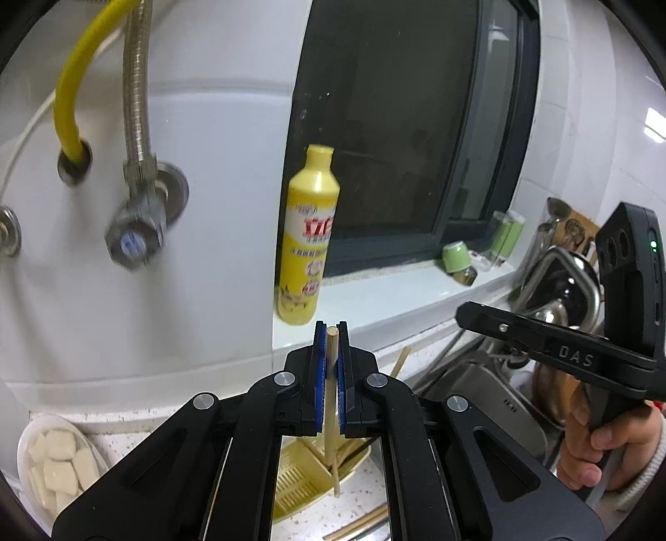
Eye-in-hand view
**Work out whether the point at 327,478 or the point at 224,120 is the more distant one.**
The point at 327,478.

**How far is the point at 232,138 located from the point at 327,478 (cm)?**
~33.8 centimetres.

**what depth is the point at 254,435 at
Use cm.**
~5.5 centimetres.

